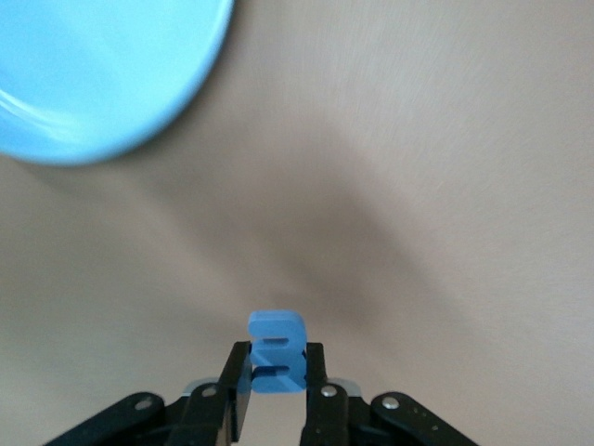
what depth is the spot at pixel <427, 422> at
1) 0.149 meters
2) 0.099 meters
2)
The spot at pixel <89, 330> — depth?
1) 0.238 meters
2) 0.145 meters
1)
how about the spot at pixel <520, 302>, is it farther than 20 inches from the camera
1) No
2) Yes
1)
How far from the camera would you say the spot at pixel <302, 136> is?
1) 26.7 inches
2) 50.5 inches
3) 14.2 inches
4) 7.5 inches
4)
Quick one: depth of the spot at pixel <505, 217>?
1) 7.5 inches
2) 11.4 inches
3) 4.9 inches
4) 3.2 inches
1)
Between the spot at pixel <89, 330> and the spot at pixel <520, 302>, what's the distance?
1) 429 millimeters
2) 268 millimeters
2)
